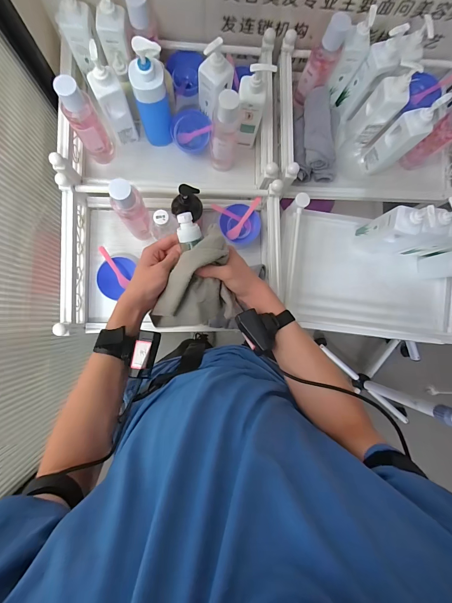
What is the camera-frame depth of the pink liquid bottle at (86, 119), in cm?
64.4
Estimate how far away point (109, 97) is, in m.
0.610
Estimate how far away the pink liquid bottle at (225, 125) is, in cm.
66.9
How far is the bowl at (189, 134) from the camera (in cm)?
74.5
